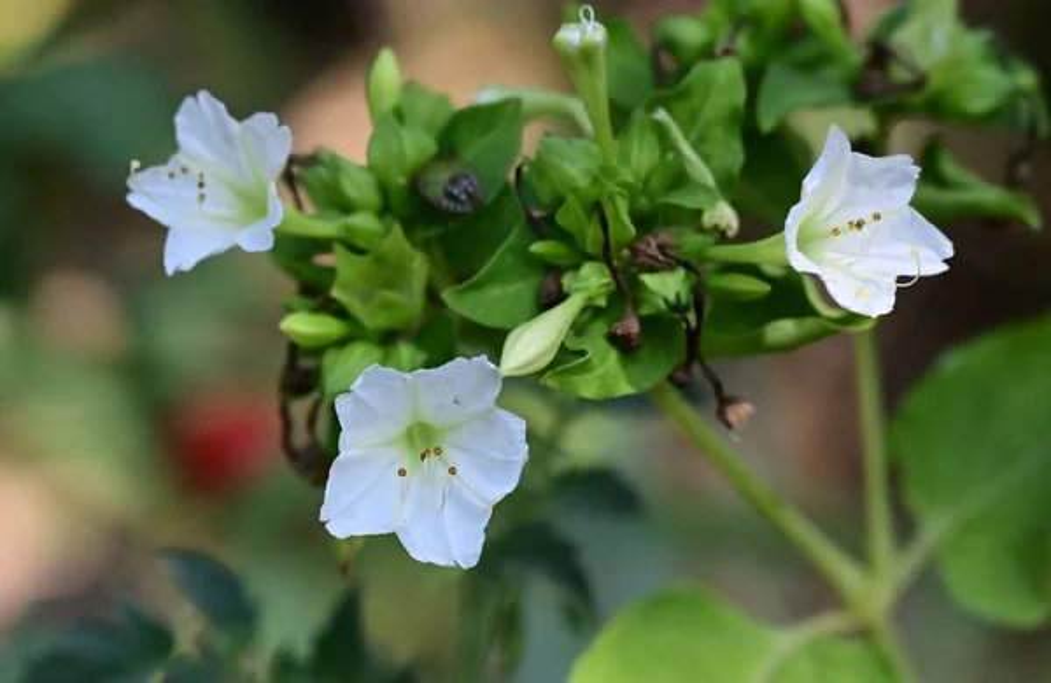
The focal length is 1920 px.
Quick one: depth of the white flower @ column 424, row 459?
25.6 centimetres
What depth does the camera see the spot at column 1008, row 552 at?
32.5 centimetres
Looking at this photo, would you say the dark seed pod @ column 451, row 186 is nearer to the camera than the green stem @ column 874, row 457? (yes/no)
yes
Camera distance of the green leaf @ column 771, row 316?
26.3 centimetres
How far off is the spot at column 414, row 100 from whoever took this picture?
27.4 centimetres
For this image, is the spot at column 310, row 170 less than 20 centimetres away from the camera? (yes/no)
no
